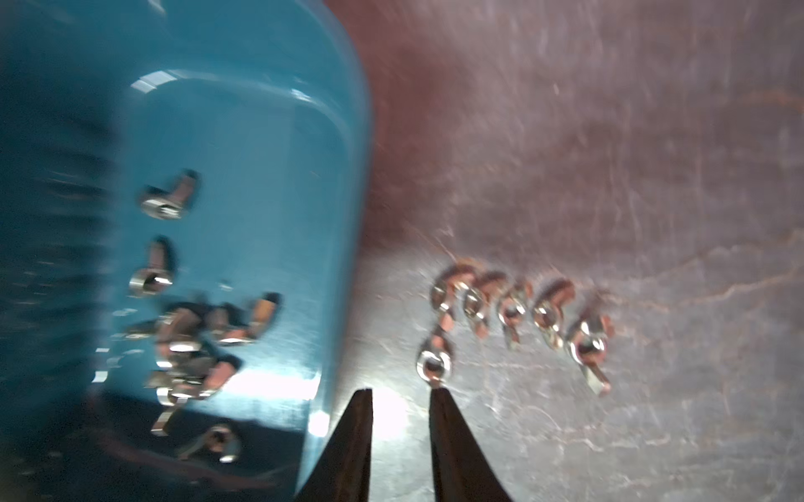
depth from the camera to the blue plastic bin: 0.16 meters
